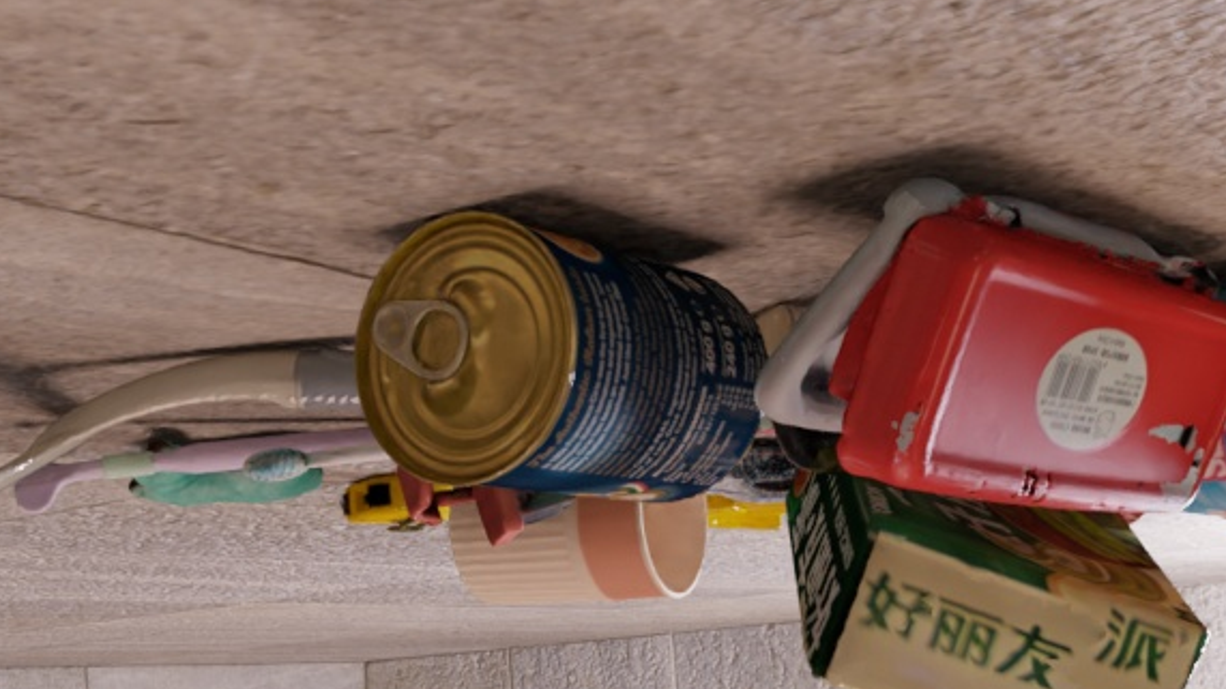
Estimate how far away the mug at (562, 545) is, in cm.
99.1
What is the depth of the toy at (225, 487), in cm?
91.2
